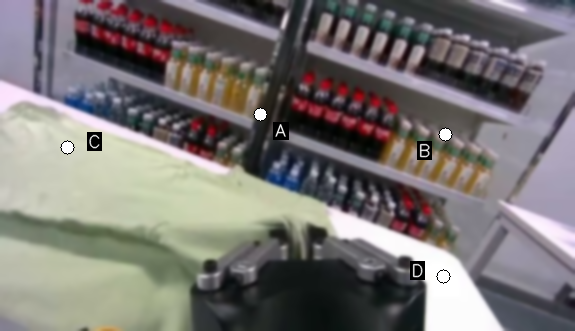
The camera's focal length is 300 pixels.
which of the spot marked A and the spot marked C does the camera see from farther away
The spot marked A is more distant.
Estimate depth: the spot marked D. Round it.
0.45 m from the camera.
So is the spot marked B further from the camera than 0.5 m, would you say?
Yes
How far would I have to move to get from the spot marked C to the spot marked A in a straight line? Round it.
0.76 m or so.
